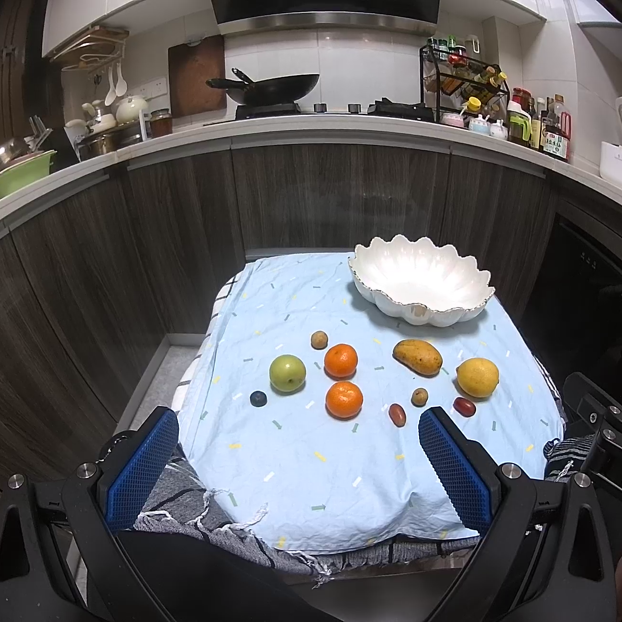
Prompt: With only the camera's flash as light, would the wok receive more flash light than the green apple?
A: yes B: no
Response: B

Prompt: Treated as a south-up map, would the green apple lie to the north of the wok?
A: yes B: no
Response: A

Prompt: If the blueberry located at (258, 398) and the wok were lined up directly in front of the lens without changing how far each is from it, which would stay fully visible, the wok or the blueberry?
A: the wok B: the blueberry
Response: B

